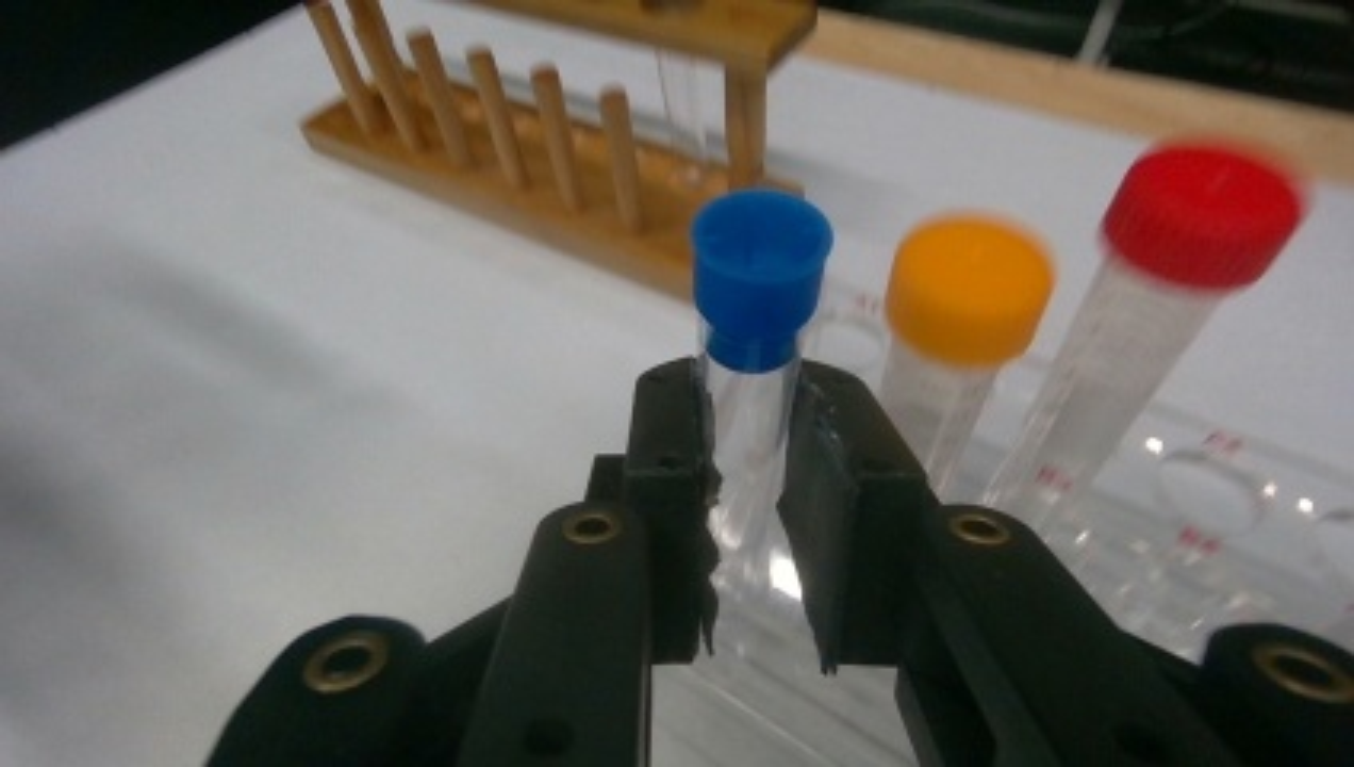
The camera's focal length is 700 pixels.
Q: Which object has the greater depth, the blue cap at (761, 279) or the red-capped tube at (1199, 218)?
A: As for the blue cap at (761, 279) and the red-capped tube at (1199, 218), the farther away is the red-capped tube.
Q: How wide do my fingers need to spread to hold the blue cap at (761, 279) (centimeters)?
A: Edge to edge, the blue cap at (761, 279) spans 1 centimeter.
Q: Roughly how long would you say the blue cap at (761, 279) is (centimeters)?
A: Measured end to end, the blue cap at (761, 279) is approximately 2 centimeters.
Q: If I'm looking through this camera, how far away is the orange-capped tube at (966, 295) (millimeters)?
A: Looking through the camera, the orange-capped tube at (966, 295) is about 90 millimeters away.
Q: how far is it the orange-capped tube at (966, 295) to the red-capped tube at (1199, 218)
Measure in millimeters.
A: Taking depth into account, the orange-capped tube at (966, 295) and the red-capped tube at (1199, 218) are 31 millimeters apart.
